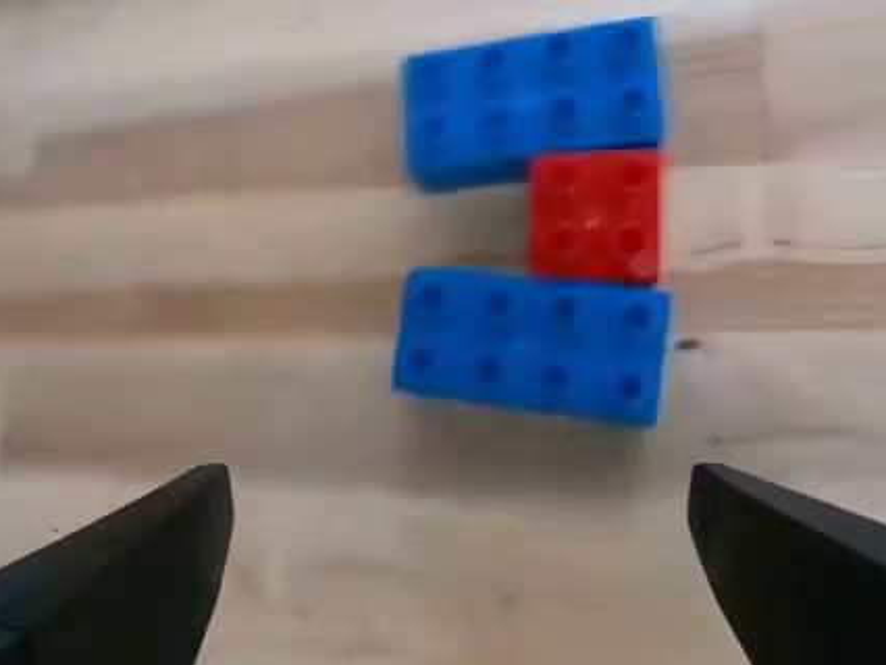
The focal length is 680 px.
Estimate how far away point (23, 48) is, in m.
0.240
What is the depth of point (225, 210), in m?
0.215
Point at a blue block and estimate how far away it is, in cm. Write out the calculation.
Location: (508, 100)
Opposite edges: (405, 127), (659, 86)
Size in pixels = sqrt((659 - 405)^2 + (127 - 86)^2) = 257 px
Actual size ≈ 6.6 cm
Depth = focal length * actual size / size in pixels = 680 * 6.6 / 257 = 17.5 cm
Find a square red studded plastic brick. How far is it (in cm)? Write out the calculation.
Location: (591, 188)
Opposite edges: (531, 217), (658, 217)
Size in pixels = 658 - 531 = 127 px
Actual size ≈ 3.1 cm
Depth = focal length * actual size / size in pixels = 680 * 3.1 / 127 = 16.6 cm
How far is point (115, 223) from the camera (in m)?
0.224
